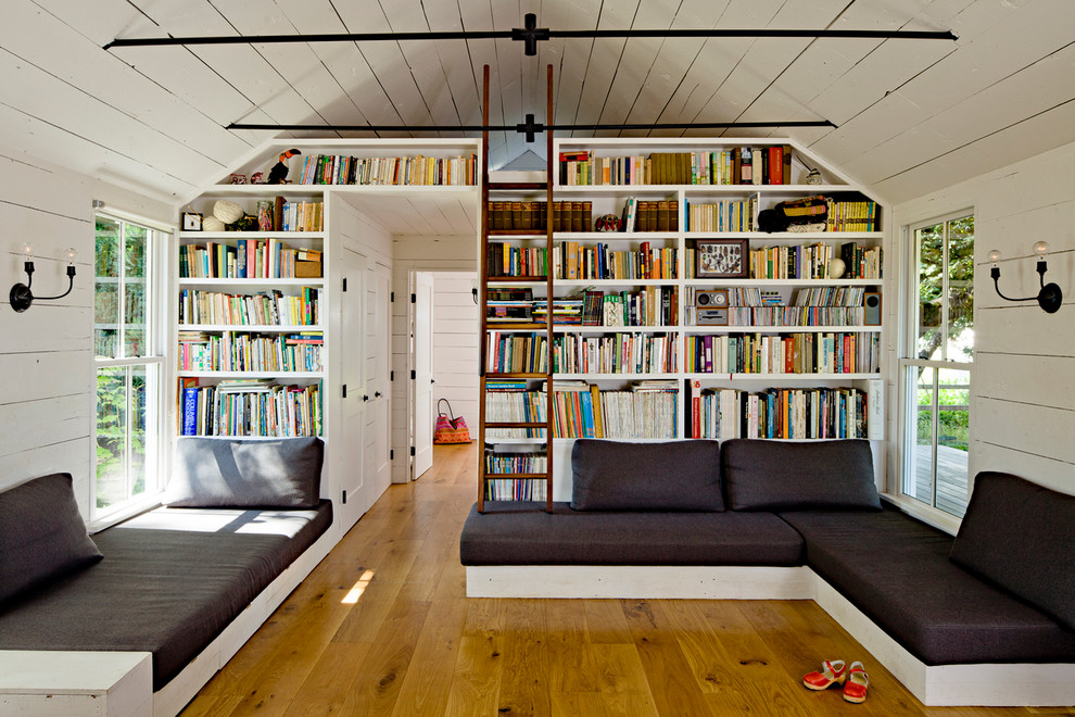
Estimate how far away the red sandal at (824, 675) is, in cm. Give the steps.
Opposite edges: (802, 680), (846, 669)
True size ≈ 18.7 cm
Size in pixels = √((846 − 802)² + (680 − 669)²) = 45 px
Focal length ≈ 640 px
Distance = focal length × true size / size in pixels = 640 × 18.7 / 45 = 266.0 cm
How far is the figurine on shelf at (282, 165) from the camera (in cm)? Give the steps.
Opposite edges: (291, 148), (275, 184)
True size ≈ 26.3 cm
Size in pixels = √((291 − 275)² + (184 − 148)²) = 39 px
Distance = focal length × true size / size in pixels = 640 × 26.3 / 39 = 431.6 cm
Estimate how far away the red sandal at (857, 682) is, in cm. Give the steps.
Opposite edges: (861, 662), (851, 702)
True size ≈ 16.8 cm
Size in pixels = √((861 − 851)² + (702 − 662)²) = 41 px
Distance = focal length × true size / size in pixels = 640 × 16.8 / 41 = 262.2 cm
